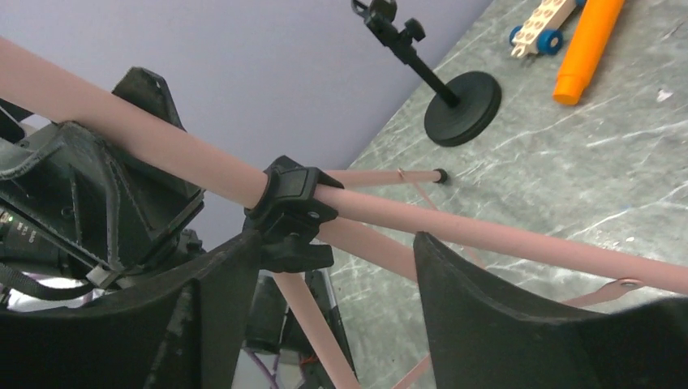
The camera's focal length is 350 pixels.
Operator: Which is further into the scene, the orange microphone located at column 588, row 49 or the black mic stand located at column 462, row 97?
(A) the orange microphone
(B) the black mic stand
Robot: B
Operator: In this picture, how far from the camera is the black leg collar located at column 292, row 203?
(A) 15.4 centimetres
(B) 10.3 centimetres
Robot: A
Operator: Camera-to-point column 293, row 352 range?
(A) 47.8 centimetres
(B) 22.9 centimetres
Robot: A
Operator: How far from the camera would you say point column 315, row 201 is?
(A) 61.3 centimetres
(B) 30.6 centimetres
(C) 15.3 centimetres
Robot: C
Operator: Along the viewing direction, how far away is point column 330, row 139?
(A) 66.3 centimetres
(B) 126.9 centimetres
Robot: A
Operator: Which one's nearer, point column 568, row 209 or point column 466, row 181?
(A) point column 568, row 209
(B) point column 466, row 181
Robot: A
